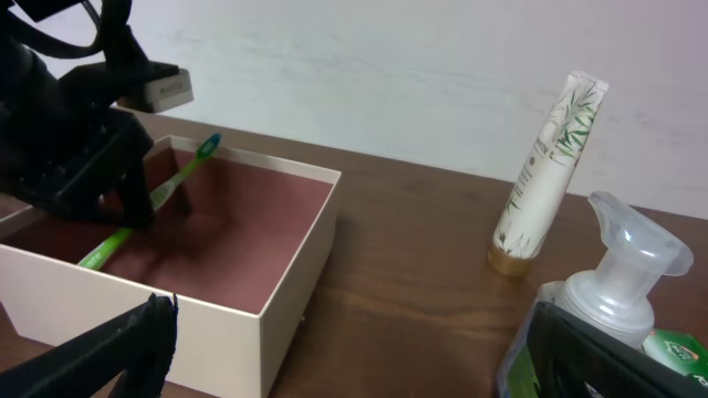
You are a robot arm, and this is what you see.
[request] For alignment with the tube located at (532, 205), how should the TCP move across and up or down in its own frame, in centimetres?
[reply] Right 16.9 cm / down 7.5 cm.
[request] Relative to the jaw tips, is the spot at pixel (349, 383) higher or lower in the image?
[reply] Lower.
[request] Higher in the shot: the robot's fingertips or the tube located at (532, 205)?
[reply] The tube located at (532, 205).
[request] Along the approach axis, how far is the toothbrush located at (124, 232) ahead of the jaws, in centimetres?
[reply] 16.6 cm.
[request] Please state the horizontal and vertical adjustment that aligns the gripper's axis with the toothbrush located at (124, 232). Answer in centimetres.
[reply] Left 17.6 cm / down 6.8 cm.
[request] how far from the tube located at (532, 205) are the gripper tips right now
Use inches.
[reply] 11.7 in.
